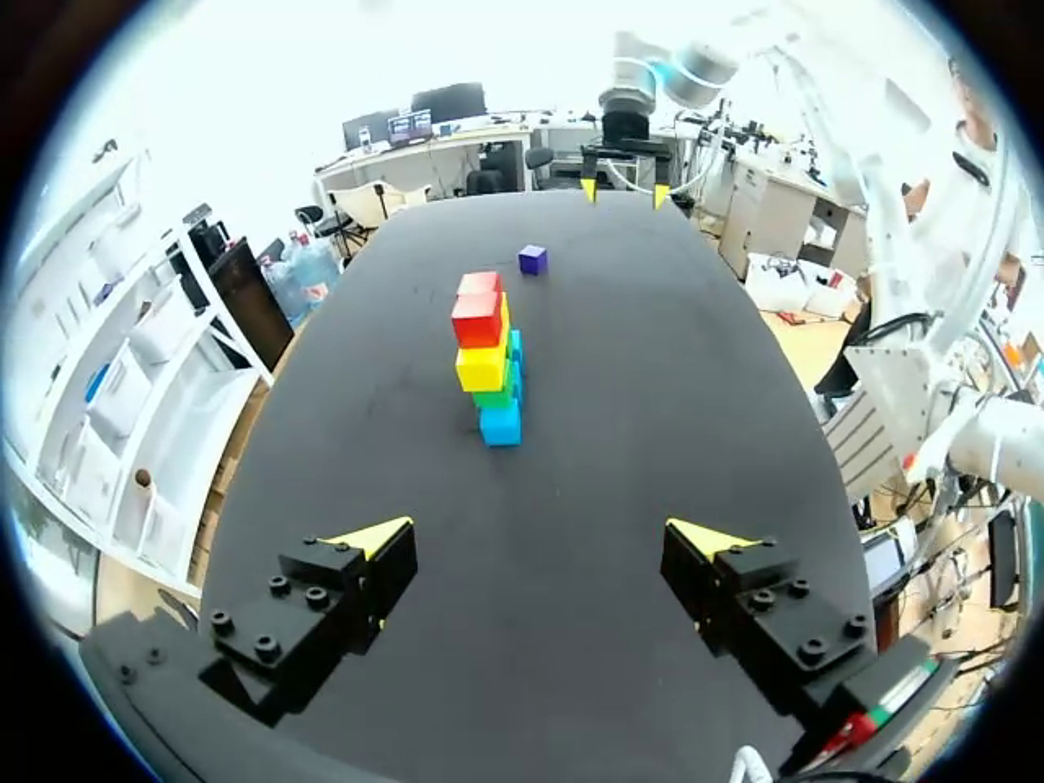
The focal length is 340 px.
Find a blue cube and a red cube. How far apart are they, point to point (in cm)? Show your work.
Blue cube: at (498, 423), depth ≈ 28.3 cm
Red cube: at (477, 310), depth ≈ 23.4 cm
Offset across the image ≈ 8.3 cm
Depth offset = 28.3 - 23.4 = 4.9 cm
Distance = sqrt(offset across the image^2 + depth offset^2) = sqrt(8.3^2 + 4.9^2) = 9.6 cm
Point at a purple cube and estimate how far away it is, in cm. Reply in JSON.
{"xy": [530, 256], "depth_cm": 45.4}
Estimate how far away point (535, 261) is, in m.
0.456
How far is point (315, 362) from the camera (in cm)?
38.9
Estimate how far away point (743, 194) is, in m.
1.520
